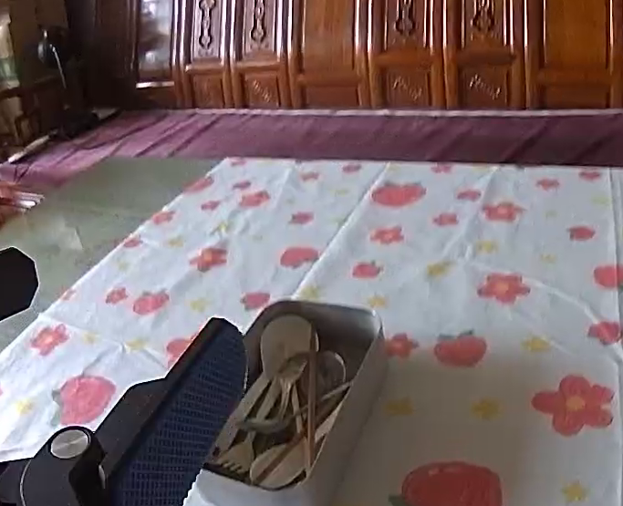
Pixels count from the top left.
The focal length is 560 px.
Work out how far the surface at (181, 419) is from the surface at (138, 494). I need it in cm. A rough figure will do.
2 centimetres.
How far is the surface at (408, 128) from where the picture was taken, in cm? A rough figure will do.
135 centimetres.
the surface at (181, 419) vs the surface at (569, 36), which is further away
The surface at (569, 36).
What's the depth of the surface at (25, 21) in this frame, in cm? A rough figure will do.
181 centimetres.
What's the depth to the surface at (138, 494), in cm? A rough figure will do.
9 centimetres.
From where the camera sits, does the surface at (330, 135) lie nearer than the surface at (93, 33)? Return a boolean.
True
Kindly provide the distance between the surface at (93, 33) and the surface at (569, 36). I need it in cm. A rough figure will do.
177 centimetres.
How far from the surface at (25, 21) is the surface at (330, 135), in cm? A rough figure will do.
135 centimetres.
